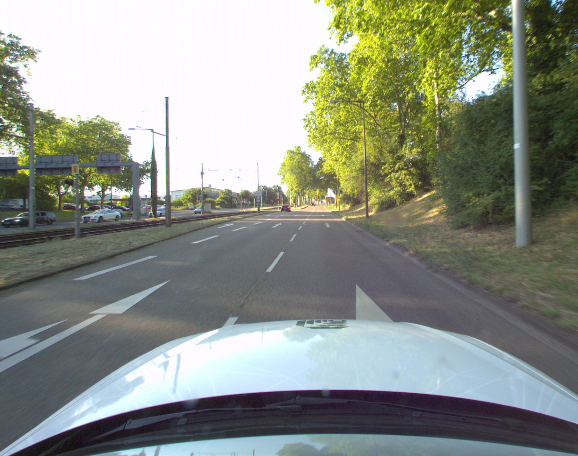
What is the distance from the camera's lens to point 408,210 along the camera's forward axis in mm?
21212

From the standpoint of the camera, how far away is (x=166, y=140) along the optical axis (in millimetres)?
19587

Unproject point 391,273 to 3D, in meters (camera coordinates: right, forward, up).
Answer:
(2.27, 6.69, -0.97)

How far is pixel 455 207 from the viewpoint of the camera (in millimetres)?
12167

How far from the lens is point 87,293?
6.15 meters

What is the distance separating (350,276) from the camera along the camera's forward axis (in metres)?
6.67

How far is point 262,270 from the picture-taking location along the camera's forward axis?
25.1 feet

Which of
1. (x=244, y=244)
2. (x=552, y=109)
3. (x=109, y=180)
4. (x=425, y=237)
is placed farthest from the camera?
(x=109, y=180)

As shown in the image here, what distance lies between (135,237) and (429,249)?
12.9 meters

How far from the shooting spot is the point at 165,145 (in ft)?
63.2

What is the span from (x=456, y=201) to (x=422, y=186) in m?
17.3

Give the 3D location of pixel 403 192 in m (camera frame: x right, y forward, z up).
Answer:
(10.05, 25.83, 3.06)

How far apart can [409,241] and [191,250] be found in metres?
7.75

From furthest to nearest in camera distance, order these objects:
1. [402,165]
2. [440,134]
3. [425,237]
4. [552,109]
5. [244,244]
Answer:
1. [402,165]
2. [440,134]
3. [244,244]
4. [425,237]
5. [552,109]

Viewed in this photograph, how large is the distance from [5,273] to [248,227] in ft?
49.4

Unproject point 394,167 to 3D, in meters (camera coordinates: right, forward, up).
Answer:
(9.72, 27.06, 5.41)

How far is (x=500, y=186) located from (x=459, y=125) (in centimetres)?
344

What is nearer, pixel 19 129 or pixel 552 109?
pixel 552 109

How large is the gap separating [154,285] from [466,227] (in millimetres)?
10189

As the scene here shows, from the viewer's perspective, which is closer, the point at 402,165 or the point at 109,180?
the point at 402,165

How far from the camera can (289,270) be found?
24.2ft

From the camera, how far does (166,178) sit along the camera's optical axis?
19.8 metres

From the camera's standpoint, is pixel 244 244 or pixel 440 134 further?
pixel 440 134
